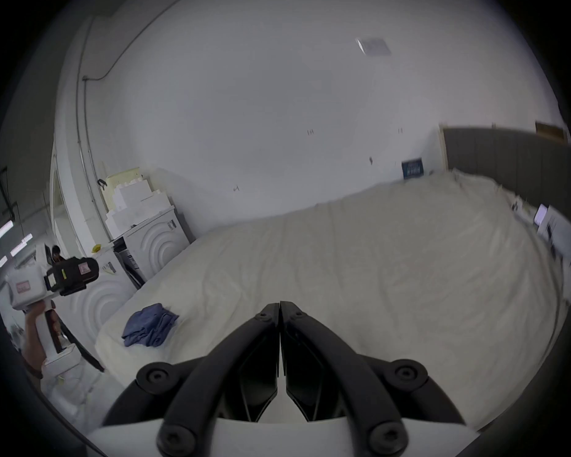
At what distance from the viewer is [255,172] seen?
1.197 m

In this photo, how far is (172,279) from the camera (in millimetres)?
758

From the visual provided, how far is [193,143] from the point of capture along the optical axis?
115.9 cm

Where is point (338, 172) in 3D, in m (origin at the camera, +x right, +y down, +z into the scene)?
(0.358, -0.374, 1.101)

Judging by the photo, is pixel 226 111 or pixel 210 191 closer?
pixel 226 111

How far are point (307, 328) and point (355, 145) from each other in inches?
46.92

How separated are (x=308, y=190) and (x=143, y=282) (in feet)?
4.410

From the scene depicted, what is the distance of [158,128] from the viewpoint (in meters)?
1.127

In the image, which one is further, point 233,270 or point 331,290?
point 233,270

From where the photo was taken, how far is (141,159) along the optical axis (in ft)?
4.218

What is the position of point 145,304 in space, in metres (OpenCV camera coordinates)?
(-0.659, 0.361, 0.601)

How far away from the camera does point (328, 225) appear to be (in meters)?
0.774

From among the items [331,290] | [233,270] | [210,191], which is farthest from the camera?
[210,191]

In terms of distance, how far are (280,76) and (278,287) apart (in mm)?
1243

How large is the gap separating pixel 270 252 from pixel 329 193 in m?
0.676

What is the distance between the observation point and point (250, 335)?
0.224ft

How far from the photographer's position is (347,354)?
54 millimetres

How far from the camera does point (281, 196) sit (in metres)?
1.238

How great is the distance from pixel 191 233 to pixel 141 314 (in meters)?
1.164

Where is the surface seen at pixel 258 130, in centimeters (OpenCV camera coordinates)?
(-18.1, -66.6, 106.5)

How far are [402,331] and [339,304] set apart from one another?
16.0 cm

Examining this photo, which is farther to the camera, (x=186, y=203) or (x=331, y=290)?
(x=186, y=203)

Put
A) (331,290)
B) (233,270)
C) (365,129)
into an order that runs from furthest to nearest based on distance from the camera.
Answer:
(365,129) > (233,270) > (331,290)
